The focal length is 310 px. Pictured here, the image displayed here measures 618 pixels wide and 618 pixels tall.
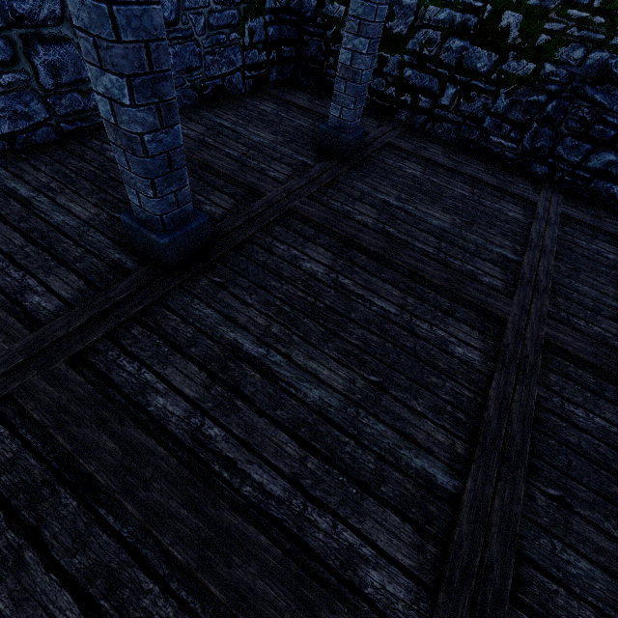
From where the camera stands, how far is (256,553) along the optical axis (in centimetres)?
162

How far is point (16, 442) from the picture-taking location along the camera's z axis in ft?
5.91

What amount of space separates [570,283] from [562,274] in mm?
146

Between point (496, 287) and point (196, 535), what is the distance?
3.50 m

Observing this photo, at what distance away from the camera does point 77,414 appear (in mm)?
1915

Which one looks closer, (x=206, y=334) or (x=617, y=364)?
(x=206, y=334)

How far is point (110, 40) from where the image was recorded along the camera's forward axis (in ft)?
5.40

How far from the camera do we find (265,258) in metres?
3.13

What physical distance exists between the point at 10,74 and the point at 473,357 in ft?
18.1

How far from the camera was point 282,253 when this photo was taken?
322 centimetres

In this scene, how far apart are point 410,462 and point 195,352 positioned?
1710 millimetres

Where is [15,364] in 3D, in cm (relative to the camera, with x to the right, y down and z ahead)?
(-193, 37, 204)

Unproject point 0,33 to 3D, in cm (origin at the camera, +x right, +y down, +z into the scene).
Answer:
(-310, -277, 311)

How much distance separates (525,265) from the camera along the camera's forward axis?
12.1ft

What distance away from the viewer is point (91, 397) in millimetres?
1992

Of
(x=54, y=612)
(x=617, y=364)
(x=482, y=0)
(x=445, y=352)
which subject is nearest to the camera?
(x=54, y=612)

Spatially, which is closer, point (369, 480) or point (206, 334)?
point (369, 480)

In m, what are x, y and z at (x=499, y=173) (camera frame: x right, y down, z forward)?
(3.38, -2.40, 5.47)

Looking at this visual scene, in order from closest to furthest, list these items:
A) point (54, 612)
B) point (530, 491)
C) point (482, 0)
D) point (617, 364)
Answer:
point (54, 612) → point (530, 491) → point (617, 364) → point (482, 0)

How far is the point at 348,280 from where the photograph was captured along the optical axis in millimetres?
3105

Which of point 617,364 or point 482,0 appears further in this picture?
point 482,0

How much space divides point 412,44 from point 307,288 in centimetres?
556

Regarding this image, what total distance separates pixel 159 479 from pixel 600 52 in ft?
24.2
